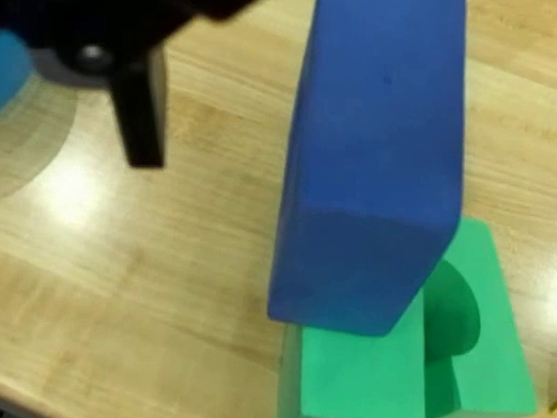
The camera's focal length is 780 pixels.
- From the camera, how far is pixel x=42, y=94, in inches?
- 17.1 inches
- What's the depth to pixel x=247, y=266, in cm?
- 39.9 centimeters
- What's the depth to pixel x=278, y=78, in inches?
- 18.2 inches
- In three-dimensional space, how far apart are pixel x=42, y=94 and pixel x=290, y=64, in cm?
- 14.5 centimeters
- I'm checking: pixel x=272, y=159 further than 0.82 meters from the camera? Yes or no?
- no
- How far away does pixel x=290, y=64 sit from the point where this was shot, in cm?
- 46.8 centimeters
